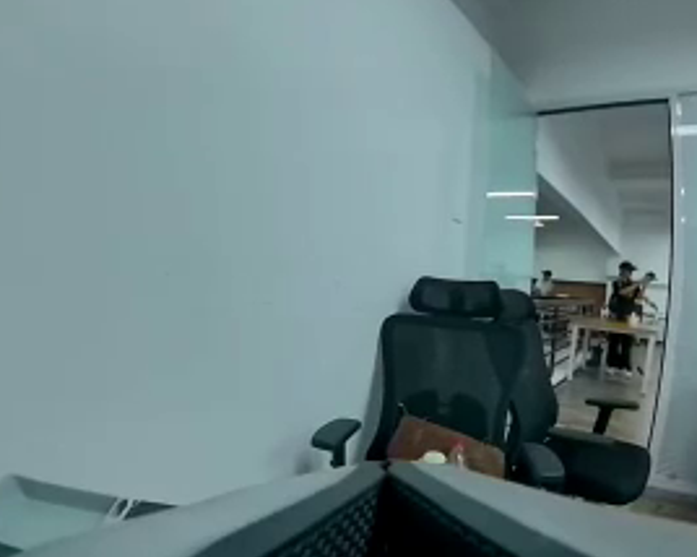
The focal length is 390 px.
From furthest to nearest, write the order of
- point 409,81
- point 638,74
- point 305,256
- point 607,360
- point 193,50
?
point 607,360
point 638,74
point 409,81
point 305,256
point 193,50

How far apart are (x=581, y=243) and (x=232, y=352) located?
454.0 centimetres

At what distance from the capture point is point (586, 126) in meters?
3.058

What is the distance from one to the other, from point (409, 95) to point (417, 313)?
896 millimetres

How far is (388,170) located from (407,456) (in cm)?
101.3

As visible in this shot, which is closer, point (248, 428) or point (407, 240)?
point (248, 428)

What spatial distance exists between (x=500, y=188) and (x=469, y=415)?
1.388 meters

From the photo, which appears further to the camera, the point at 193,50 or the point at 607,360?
the point at 607,360

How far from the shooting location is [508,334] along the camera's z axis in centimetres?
140.6

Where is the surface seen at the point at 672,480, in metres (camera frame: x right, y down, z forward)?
(1.937, 1.259, 1.779)

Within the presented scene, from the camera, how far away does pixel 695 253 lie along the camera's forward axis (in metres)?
1.839

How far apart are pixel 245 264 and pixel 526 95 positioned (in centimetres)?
241.1

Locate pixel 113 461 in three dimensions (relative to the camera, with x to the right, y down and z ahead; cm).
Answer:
(-54.8, 42.1, 80.5)

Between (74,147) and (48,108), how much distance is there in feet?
0.319

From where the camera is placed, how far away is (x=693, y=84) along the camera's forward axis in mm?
1801

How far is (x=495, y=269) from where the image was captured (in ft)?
7.040

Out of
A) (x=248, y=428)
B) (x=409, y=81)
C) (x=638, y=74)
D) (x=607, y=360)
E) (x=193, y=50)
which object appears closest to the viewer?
(x=193, y=50)

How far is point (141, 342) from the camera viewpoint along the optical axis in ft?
2.804

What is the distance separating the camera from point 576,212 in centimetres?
390.6

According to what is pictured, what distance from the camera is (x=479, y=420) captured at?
50.00 inches

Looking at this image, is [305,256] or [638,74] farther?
[638,74]

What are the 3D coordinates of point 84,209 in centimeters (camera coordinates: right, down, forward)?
(-55.5, -14.1, 74.9)

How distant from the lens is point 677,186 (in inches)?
75.52
